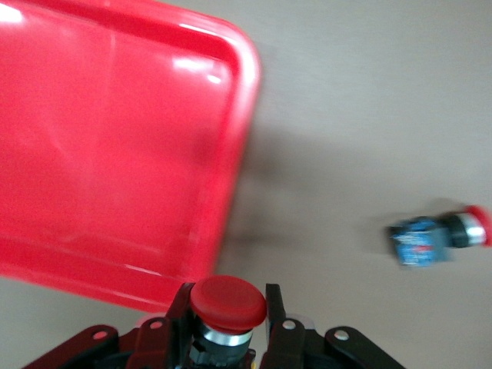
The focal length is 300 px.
(1) Which direction, right or left, would a robot push the red tray seen at (128, 95) to get it to the red-capped button seen at (227, 303)?
Solution: right
(2) does moving the red tray seen at (128, 95) to the red-capped button seen at (227, 303) mean bringing it closer to the camera or farther from the camera?
Solution: closer
(3) Down or up in the picture: which way must the red-capped button seen at (227, 303) go to end up at the red tray seen at (128, 95)?
Solution: up
(4) Is the 3 inches finger gap wide enough to fit the red-capped button seen at (227, 303)? (yes/no)
Solution: yes
